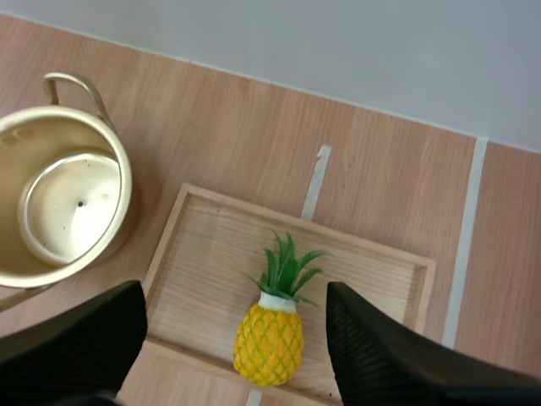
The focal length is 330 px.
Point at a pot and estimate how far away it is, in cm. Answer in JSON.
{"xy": [66, 172], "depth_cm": 36.3}
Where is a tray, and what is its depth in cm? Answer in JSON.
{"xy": [199, 293], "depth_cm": 32.4}
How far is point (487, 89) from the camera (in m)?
0.287
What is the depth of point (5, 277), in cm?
27.0
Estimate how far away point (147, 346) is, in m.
0.299
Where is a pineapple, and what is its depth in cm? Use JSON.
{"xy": [269, 342], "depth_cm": 25.8}
